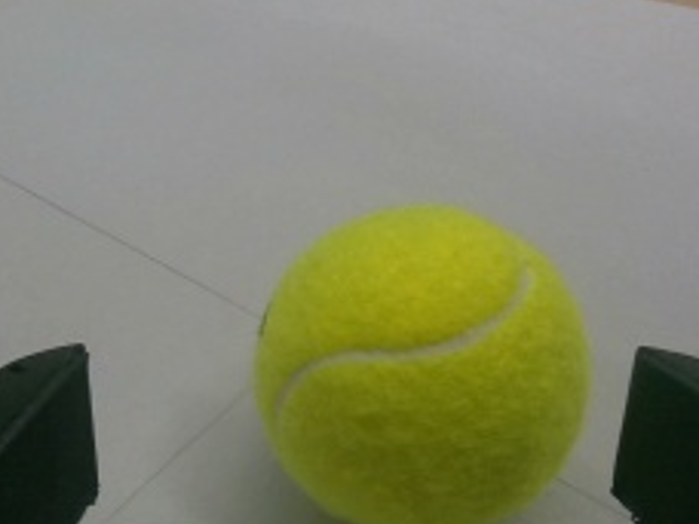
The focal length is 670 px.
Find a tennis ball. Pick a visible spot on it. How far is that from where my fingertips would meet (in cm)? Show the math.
Where the fingertips would meet: pixel (345, 387), depth ≈ 11.2 cm
Tennis ball: pixel (421, 356), depth ≈ 10.9 cm
Ahead = object depth - fingertip depth = 10.9 - 11.2 = -0.3 cm
Right of the fingertips ≈ 1.2 cm
Down from the fingertips ≈ -0.5 cm
Distance = √(ahead² + right² + down²) = √((-0.3)² + 1.2² + (-0.5)²) = 1.3 cm
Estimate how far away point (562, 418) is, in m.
0.12
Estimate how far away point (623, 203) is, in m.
0.23
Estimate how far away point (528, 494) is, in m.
0.12
